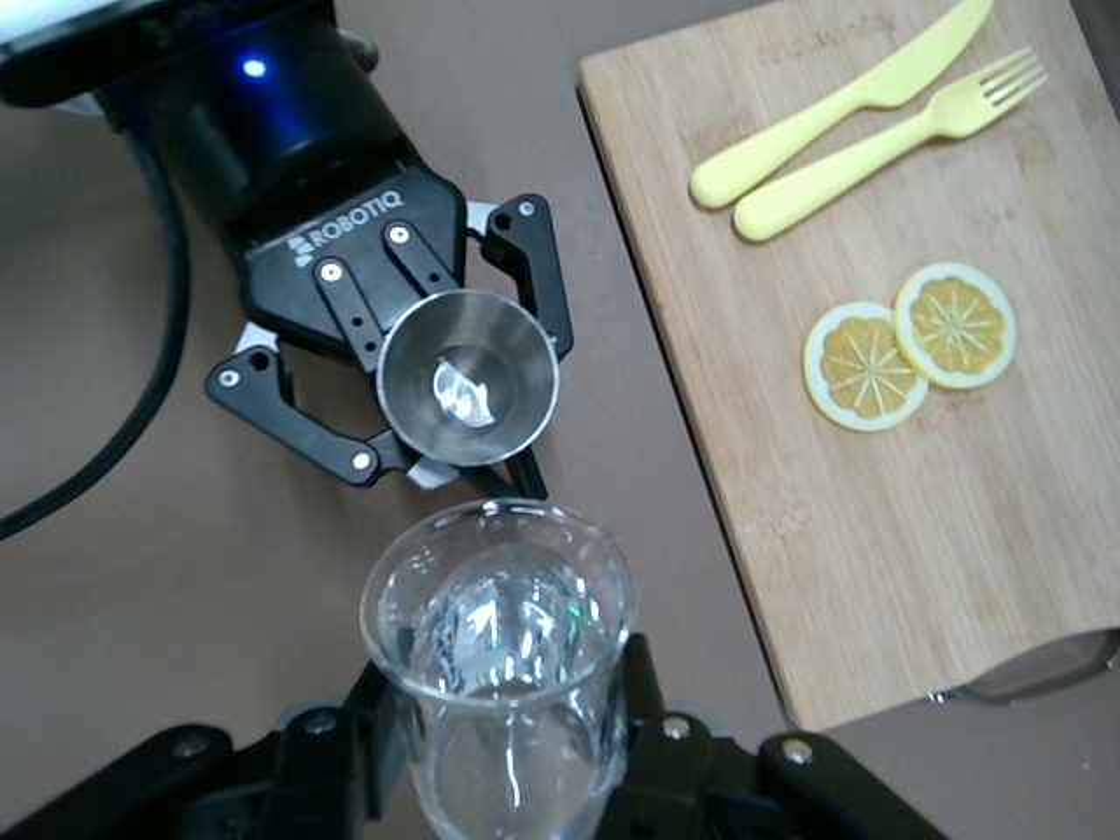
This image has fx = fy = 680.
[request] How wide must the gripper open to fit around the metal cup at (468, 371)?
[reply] 4.7 centimeters.
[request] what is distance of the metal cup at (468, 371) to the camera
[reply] 19.2 centimeters.
